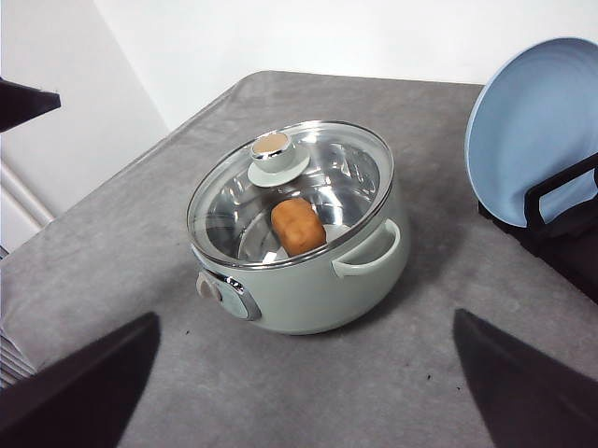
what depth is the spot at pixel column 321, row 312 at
Looks like 42.8cm.
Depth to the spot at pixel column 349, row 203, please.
Around 53.9cm.
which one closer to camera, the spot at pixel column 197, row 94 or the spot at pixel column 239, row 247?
It looks like the spot at pixel column 239, row 247 is nearer.
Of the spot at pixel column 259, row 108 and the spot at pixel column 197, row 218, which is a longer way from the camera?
The spot at pixel column 259, row 108 is further away.
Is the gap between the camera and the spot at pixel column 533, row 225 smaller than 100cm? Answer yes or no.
Yes.
